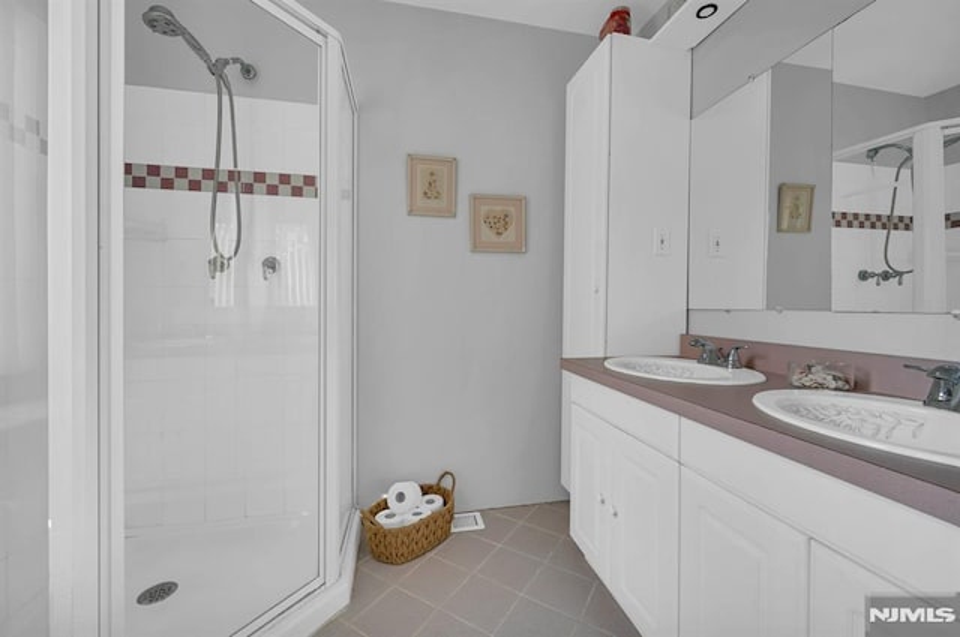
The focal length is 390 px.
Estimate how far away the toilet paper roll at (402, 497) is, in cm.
175.7
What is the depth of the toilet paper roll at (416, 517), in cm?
171.8
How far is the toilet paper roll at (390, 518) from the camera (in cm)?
169.5
